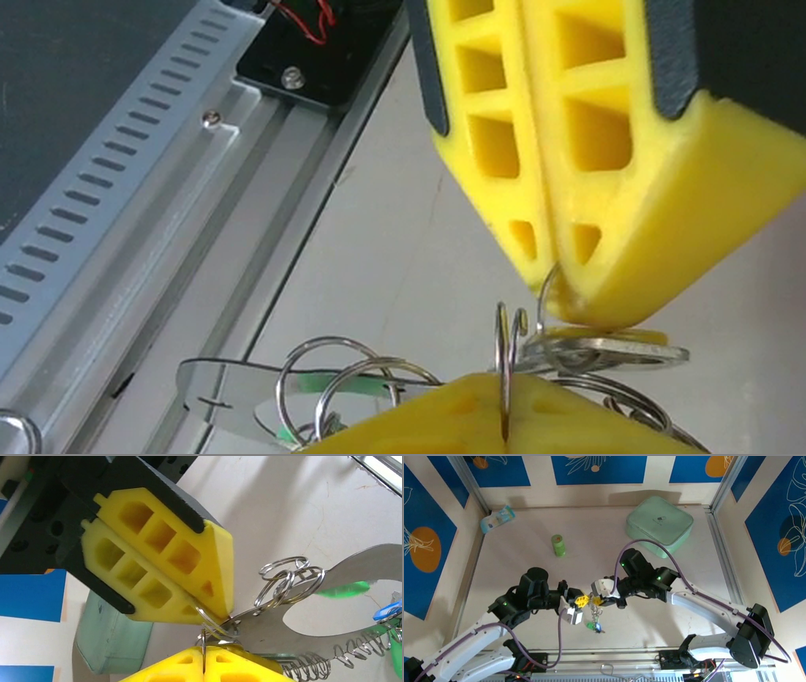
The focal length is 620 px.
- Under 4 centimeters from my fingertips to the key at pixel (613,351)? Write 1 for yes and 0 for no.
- 1
